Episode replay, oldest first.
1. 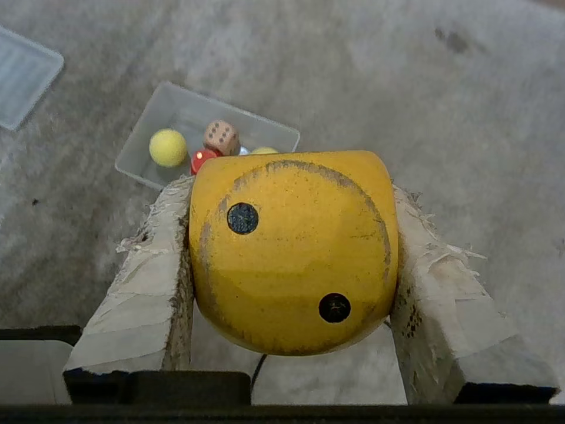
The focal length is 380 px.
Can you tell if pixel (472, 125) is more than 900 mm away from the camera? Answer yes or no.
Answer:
no
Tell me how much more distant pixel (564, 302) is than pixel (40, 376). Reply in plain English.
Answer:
Taking pixel (40, 376) as the reference, pixel (564, 302) is farther away by 290 mm.
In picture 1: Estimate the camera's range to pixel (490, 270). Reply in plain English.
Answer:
The camera sees pixel (490, 270) at a depth of 649 mm.
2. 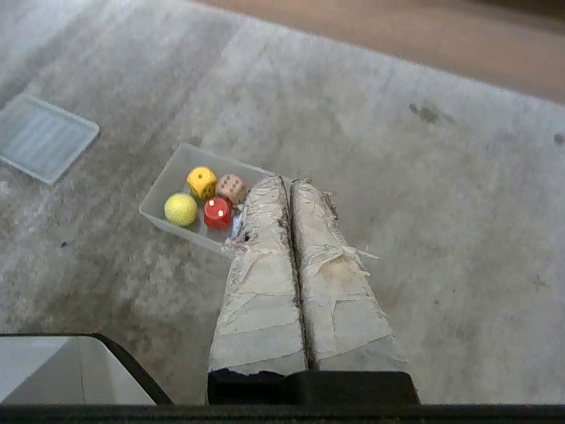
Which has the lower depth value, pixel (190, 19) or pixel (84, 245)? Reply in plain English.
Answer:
Comparing pixel (190, 19) with pixel (84, 245), the nearer to the camera is pixel (84, 245).
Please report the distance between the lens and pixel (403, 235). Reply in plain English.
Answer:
The distance between the lens and pixel (403, 235) is 763 mm.
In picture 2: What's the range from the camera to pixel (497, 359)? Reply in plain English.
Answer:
Pixel (497, 359) appears at a camera distance of 666 mm.
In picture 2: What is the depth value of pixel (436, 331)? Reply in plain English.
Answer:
Along the camera's viewing axis, pixel (436, 331) is 680 mm out.
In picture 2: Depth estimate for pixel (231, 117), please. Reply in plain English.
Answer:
Pixel (231, 117) lies at roughly 902 mm from the camera.
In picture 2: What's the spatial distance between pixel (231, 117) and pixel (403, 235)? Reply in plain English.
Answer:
A straight line from pixel (231, 117) to pixel (403, 235) would be 474 mm long.
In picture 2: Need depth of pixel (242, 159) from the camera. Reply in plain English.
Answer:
The image puts pixel (242, 159) at a depth of 846 mm.
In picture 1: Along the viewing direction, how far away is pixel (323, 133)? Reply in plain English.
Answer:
From the lens, pixel (323, 133) is about 704 mm away.
